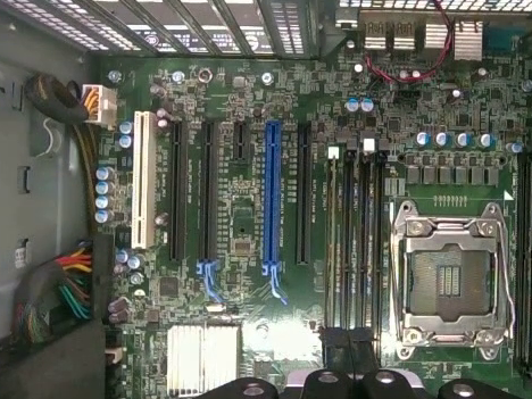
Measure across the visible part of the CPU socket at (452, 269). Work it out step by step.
Actual size ≈ 8.2 cm
Endpoints: (452, 217), (452, 345)
Size in pixels = 345 - 217 = 128 px
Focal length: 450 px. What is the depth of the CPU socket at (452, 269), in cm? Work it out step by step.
Depth = focal length * actual size / size in pixels = 450 * 8.2 / 128 = 28.8 cm
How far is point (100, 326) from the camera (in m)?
0.265
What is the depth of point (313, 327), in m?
0.292
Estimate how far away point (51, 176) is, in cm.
25.6
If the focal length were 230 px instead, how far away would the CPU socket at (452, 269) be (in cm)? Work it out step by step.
Depth = focal length * actual size / size in pixels = 230 * 8.2 / 128 = 14.7 cm
